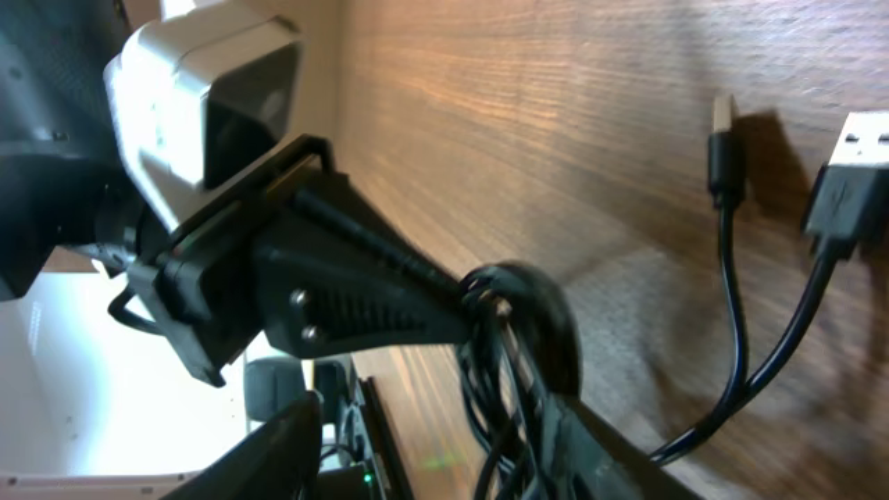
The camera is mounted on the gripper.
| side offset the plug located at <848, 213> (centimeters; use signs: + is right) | +9 |
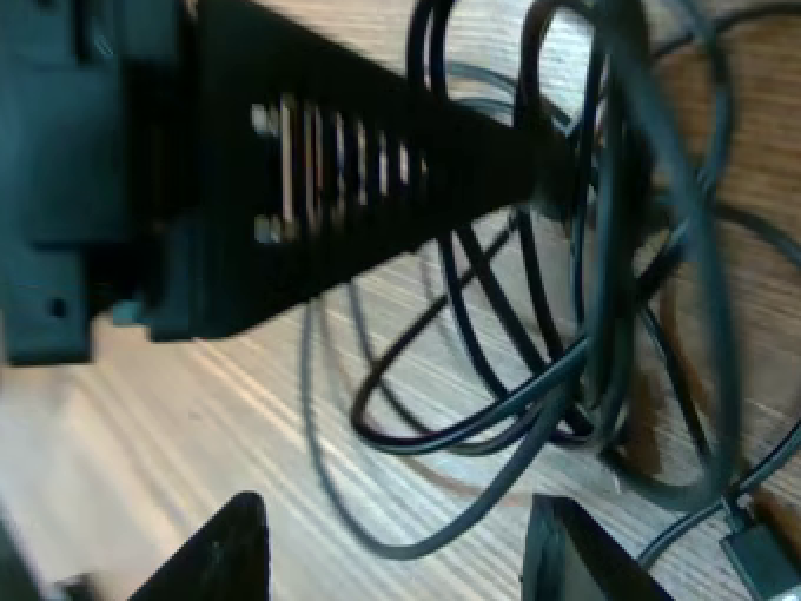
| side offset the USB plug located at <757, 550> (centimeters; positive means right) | +8 |
